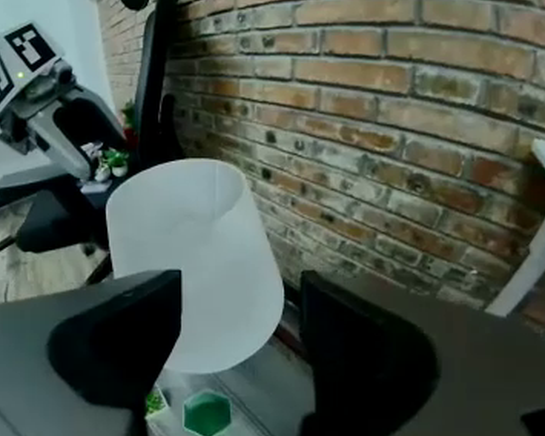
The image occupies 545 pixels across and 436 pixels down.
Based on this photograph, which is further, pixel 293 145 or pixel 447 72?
pixel 293 145

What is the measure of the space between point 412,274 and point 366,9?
556 mm

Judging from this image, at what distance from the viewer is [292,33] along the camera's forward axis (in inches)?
15.17

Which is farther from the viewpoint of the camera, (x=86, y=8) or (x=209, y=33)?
(x=86, y=8)

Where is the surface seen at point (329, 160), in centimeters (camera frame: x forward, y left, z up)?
(50.6, -12.9, 12.5)

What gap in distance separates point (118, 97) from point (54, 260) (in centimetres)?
107.2

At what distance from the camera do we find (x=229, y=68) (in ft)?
1.751

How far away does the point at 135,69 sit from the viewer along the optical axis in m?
0.868

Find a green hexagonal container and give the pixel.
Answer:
[206, 415]

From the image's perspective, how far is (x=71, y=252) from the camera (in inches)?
39.26

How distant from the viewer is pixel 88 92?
21.8 cm

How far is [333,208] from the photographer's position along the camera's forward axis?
1.868 feet

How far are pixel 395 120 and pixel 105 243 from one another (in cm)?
79.2

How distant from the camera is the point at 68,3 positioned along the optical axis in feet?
2.444

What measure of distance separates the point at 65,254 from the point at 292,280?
1.152 meters

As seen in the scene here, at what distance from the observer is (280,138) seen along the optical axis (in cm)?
56.1

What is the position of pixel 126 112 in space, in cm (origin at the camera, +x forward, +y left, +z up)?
(84.5, 65.8, 44.9)

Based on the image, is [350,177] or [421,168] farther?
[350,177]
